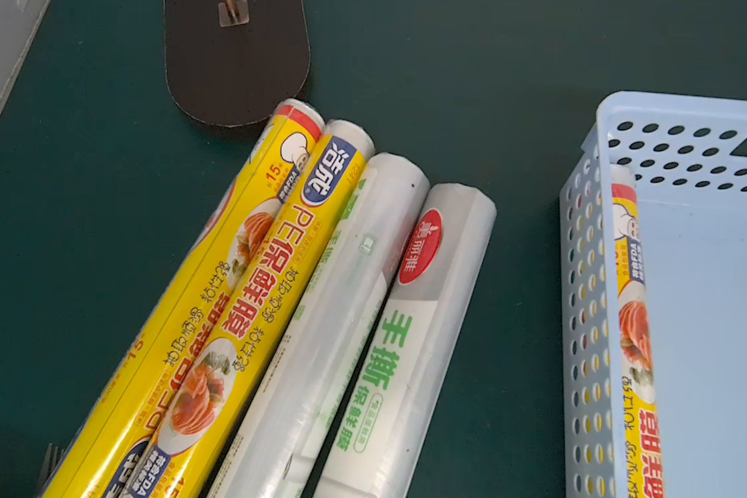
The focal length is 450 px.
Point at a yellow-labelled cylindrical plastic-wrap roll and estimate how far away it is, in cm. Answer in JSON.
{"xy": [127, 415], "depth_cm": 26.4}
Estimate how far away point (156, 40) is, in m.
0.404
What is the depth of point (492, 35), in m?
0.389
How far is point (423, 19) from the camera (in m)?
0.397
